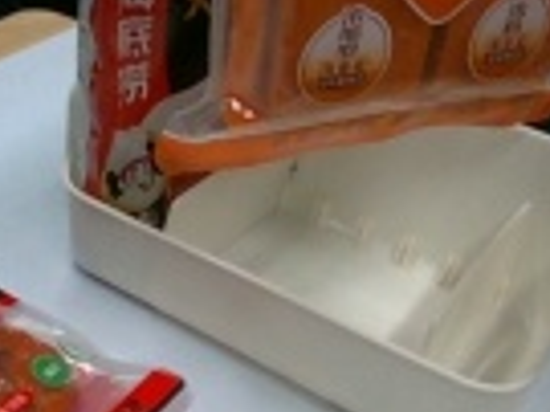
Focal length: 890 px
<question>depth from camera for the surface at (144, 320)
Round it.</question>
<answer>The depth is 16 inches.</answer>
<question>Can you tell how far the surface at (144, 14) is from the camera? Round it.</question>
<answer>15 inches, roughly.</answer>
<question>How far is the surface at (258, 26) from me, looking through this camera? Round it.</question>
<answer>Roughly 13 inches from the viewpoint.</answer>
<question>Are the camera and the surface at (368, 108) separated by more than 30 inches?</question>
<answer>Nope</answer>
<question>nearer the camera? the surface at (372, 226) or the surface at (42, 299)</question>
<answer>The surface at (42, 299), it seems.</answer>
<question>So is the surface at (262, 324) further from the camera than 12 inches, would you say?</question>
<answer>Yep</answer>
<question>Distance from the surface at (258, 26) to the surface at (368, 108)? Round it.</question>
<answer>Around 2 inches.</answer>
